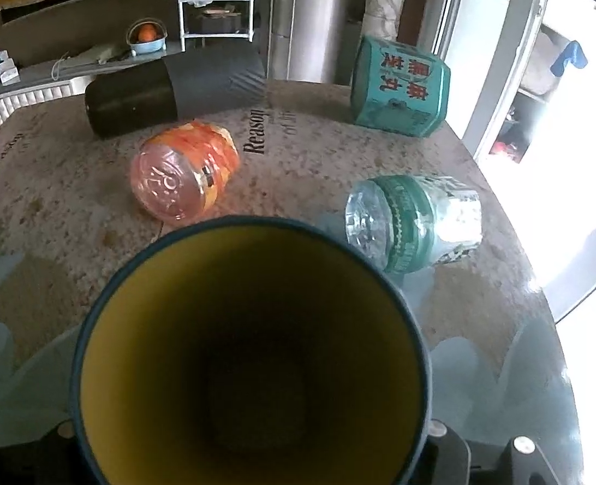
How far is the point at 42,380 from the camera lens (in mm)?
143

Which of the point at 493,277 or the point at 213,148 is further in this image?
the point at 493,277

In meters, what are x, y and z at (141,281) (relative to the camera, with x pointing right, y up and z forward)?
(-0.035, -0.008, 0.069)

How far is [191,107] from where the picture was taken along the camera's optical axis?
29.6 cm

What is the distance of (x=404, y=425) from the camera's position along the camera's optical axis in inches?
2.59

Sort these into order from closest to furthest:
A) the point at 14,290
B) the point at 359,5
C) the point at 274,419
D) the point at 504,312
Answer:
the point at 274,419 → the point at 14,290 → the point at 504,312 → the point at 359,5

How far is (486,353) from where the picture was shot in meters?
0.197

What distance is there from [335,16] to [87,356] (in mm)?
1556

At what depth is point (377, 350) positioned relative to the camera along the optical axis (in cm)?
8.3

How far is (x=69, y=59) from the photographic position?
1236mm

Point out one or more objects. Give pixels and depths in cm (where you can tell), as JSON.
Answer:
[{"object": "teal tin", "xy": [400, 87], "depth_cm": 29.6}, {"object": "orange bottle", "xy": [184, 170], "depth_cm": 19.4}, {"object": "clear bottle", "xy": [413, 219]}, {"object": "dark cylinder", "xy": [172, 87], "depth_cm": 27.4}]

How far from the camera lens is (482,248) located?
0.261 meters

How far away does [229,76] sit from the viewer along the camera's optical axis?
293mm

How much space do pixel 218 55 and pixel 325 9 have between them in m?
1.213

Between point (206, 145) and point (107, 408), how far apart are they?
180 millimetres

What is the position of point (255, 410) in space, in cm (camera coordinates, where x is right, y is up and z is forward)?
(-1.8, -7.8, 14.1)

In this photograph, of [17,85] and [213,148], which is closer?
[213,148]

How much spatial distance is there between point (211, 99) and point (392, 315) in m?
0.294
